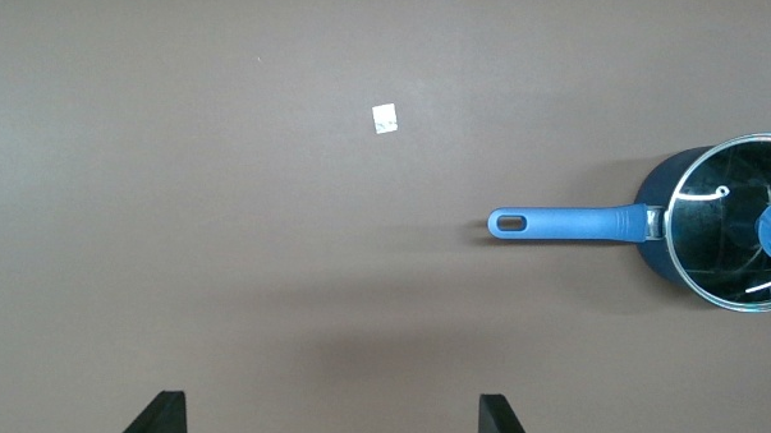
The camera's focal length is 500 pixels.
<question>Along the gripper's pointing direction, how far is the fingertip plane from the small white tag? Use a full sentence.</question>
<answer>Looking down the gripper's axis, the fingertips are behind the small white tag by 0.412 metres.</answer>
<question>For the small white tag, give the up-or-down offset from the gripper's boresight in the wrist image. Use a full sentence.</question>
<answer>In the eye-in-hand camera, the up/down gap between the gripper's aim and the small white tag is 0.131 metres up.</answer>
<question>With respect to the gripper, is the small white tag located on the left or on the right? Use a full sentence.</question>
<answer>Measured against the claw, the small white tag lies right.</answer>
